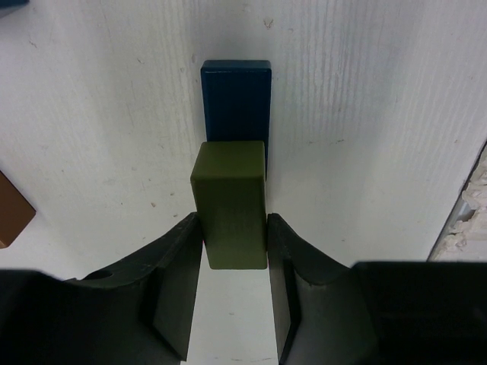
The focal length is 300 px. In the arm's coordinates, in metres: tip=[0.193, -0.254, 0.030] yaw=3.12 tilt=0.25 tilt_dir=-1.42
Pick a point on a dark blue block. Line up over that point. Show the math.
Dark blue block: pixel (237, 97)
Going straight down, the gripper lands at: (231, 233)
Gap right in the image ≈ 0.002 m
Gap up in the image ≈ 0.063 m
Image right, in the arm's axes = (cos(yaw), sin(yaw)) = (cos(3.12), sin(3.12)) = (-1.000, 0.022)
Image up, in the arm's axes = (-sin(yaw), cos(yaw)) = (-0.022, -1.000)
Move = gap right × image right + gap up × image up = 0.002 × (-1.000, 0.022) + 0.063 × (-0.022, -1.000) = (-0.003, -0.063) m
Target = tip + move = (0.193, -0.254) + (-0.003, -0.063) = (0.190, -0.317) m
Length of the move = √((-0.003)² + (-0.063)²) = 0.063 m
Already lined up (within 0.02 m)? 0.063 ≥ 0.02, so no
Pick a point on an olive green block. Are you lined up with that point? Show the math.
Olive green block: pixel (228, 199)
Going straight down, the gripper lands at: (231, 233)
Gap right in the image ≈ 0.000 m
Gap up in the image ≈ 0.029 m
Image right, in the arm's axes = (cos(yaw), sin(yaw)) = (cos(3.12), sin(3.12)) = (-1.000, 0.022)
Image up, in the arm's axes = (-sin(yaw), cos(yaw)) = (-0.022, -1.000)
Move = gap right × image right + gap up × image up = 0.000 × (-1.000, 0.022) + 0.029 × (-0.022, -1.000) = (-0.001, -0.029) m
Target = tip + move = (0.193, -0.254) + (-0.001, -0.029) = (0.192, -0.283) m
Length of the move = √((-0.001)² + (-0.029)²) = 0.029 m
Lined up (within 0.02 m)? 0.029 ≥ 0.02, so no
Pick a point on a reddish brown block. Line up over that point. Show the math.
Reddish brown block: pixel (10, 220)
Going straight down, the gripper lands at: (231, 233)
Gap right in the image ≈ -0.131 m
Gap up in the image ≈ -0.012 m (measured parallel to the ground, though from here the point appears above the landing spot)
Image right, in the arm's axes = (cos(yaw), sin(yaw)) = (cos(3.12), sin(3.12)) = (-1.000, 0.022)
Image up, in the arm's axes = (-sin(yaw), cos(yaw)) = (-0.022, -1.000)
Move = gap right × image right + gap up × image up = -0.131 × (-1.000, 0.022) + (-0.012) × (-0.022, -1.000) = (0.131, 0.009) m
Target = tip + move = (0.193, -0.254) + (0.131, 0.009) = (0.324, -0.245) m
Length of the move = √(0.131² + 0.009²) = 0.131 m
Already lined up (within 0.02 m)? 0.131 ≥ 0.02, so no
